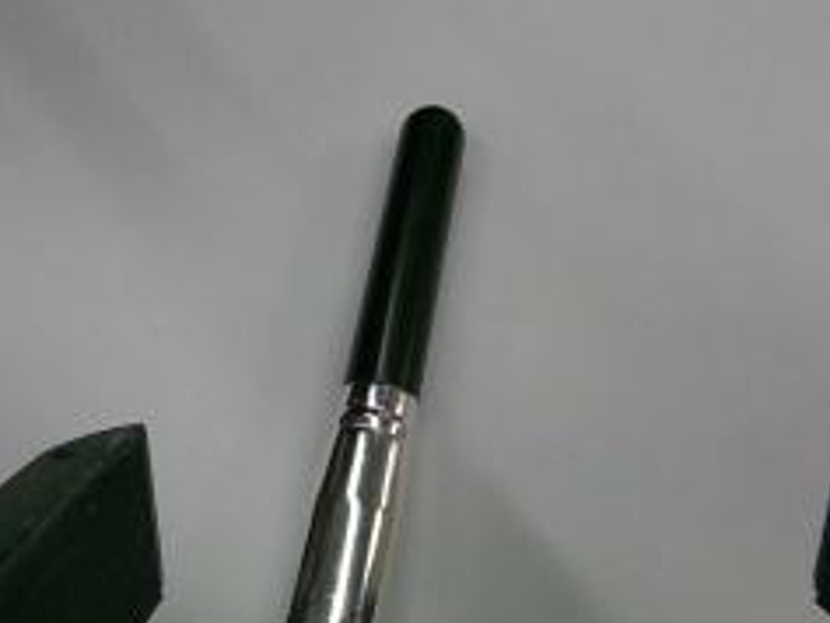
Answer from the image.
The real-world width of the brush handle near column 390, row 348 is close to 1.5 cm.
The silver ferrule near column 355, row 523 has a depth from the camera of 14.5 cm.
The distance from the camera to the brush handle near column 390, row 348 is 16.0 cm.
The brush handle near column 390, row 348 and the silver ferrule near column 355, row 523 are 3.8 cm apart.
